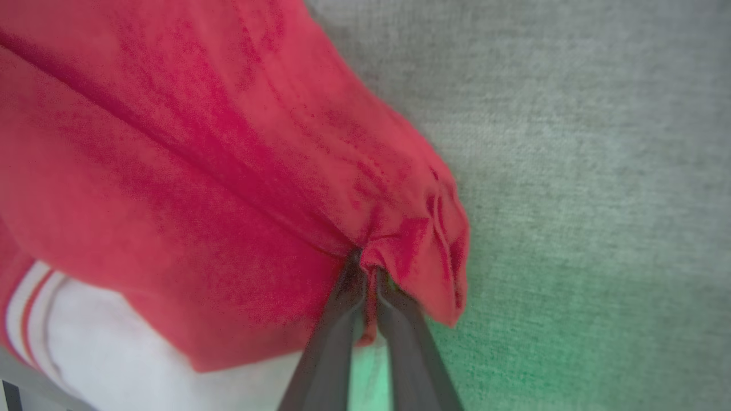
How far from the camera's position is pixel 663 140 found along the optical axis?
2.39 inches

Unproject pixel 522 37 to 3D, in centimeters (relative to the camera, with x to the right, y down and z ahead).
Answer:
(3.7, -3.9, 6.4)

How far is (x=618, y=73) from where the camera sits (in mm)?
61

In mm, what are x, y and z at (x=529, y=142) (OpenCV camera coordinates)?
(42, -16, 72)

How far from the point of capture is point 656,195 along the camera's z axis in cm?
6.4

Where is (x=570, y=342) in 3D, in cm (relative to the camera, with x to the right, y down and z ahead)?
(5.8, 3.8, 7.7)

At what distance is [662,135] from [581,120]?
0.056 feet

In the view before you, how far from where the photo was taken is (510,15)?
63mm

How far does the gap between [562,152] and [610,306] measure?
0.04 m

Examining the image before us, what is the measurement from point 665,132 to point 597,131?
0.01 meters

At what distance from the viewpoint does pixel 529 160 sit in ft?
0.24

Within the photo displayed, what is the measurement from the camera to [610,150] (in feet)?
0.21

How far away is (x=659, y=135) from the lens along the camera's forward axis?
0.200 feet

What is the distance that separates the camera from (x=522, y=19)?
0.06 meters

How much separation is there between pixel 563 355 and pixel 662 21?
85mm

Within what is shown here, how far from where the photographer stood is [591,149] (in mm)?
67
